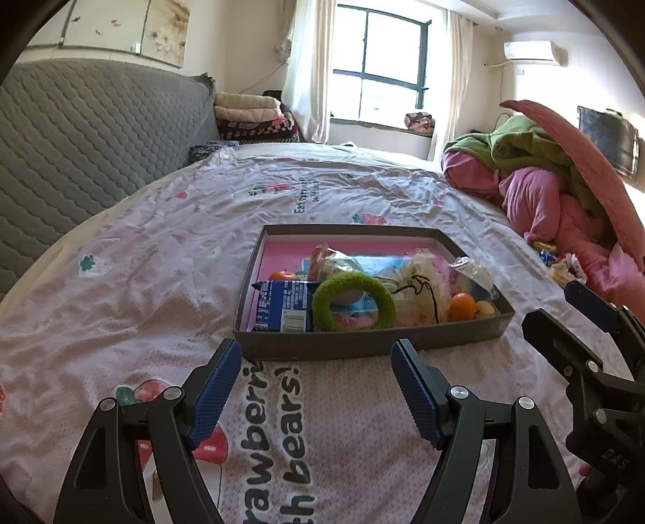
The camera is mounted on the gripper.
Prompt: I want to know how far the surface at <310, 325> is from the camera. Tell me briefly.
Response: The depth of the surface at <310, 325> is 21 cm.

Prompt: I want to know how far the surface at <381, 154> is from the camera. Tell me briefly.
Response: The depth of the surface at <381, 154> is 138 cm.

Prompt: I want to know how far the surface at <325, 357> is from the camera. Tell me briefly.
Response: The depth of the surface at <325, 357> is 22 cm.

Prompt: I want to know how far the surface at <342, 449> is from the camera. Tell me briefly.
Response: The depth of the surface at <342, 449> is 15 cm.

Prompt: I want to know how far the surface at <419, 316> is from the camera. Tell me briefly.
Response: The depth of the surface at <419, 316> is 23 cm.

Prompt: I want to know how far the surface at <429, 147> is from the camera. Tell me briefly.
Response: The depth of the surface at <429, 147> is 261 cm.

